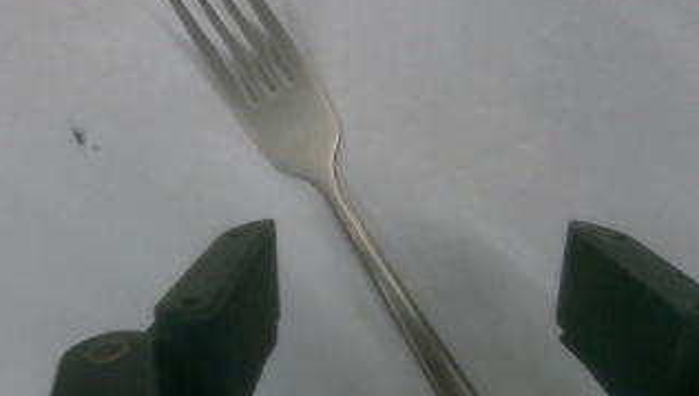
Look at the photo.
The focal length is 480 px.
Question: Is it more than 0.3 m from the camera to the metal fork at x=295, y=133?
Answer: No.

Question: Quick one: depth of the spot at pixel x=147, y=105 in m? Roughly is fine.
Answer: 0.15

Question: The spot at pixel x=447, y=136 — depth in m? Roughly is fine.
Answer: 0.14

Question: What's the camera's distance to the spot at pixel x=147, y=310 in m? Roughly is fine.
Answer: 0.14

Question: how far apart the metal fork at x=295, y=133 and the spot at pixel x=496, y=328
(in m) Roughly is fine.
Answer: 0.08

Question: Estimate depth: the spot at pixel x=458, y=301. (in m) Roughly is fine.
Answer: 0.13

